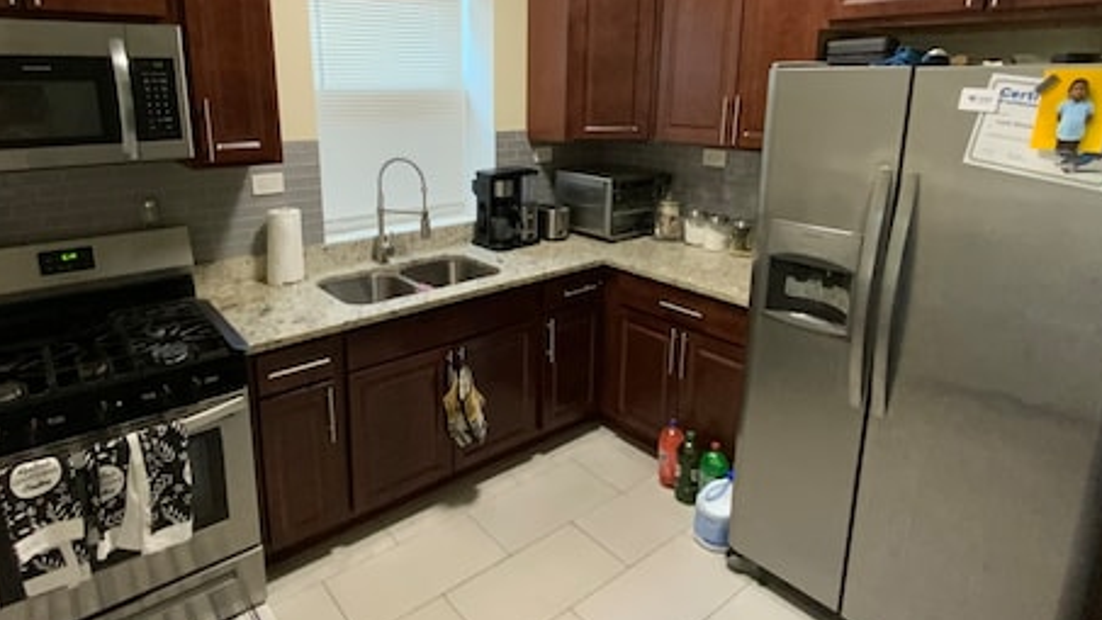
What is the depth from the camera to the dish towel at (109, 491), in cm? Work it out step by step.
Opposite edges: (112, 438), (110, 557)
True size parallel to the image plane: about 30.2 cm
Size in pixels = sqrt((112 - 110)^2 + (557 - 438)^2) = 119 px
Focal length: about 630 px
Distance = focal length * true size / size in pixels = 630 * 30.2 / 119 = 159.9 cm
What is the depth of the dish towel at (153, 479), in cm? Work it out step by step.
Opposite edges: (162, 423), (154, 553)
True size parallel to the image plane: about 34.3 cm
Size in pixels = sqrt((162 - 154)^2 + (553 - 423)^2) = 130 px
Distance = focal length * true size / size in pixels = 630 * 34.3 / 130 = 166.2 cm
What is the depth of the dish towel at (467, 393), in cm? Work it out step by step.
Opposite edges: (453, 350), (474, 448)
True size parallel to the image plane: about 37.4 cm
Size in pixels = sqrt((474 - 453)^2 + (448 - 350)^2) = 100 px
Distance = focal length * true size / size in pixels = 630 * 37.4 / 100 = 235.6 cm
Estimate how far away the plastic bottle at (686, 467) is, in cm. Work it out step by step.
Opposite edges: (693, 429), (684, 504)
True size parallel to the image plane: about 29.3 cm
Size in pixels = sqrt((693 - 684)^2 + (504 - 429)^2) = 76 px
Distance = focal length * true size / size in pixels = 630 * 29.3 / 76 = 242.9 cm
